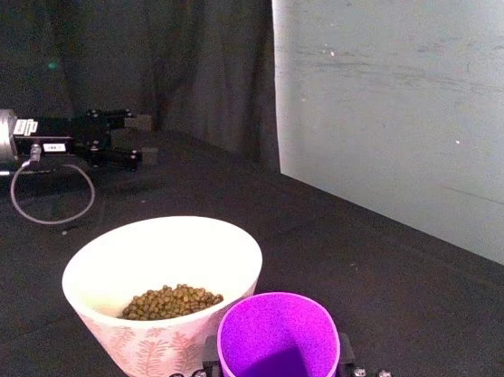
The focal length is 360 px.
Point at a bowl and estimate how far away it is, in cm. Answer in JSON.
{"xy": [199, 252], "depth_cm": 31.0}
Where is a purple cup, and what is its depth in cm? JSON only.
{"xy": [280, 347], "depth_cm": 16.8}
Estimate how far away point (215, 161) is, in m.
0.677
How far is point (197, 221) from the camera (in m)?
0.305
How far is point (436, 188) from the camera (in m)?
0.703
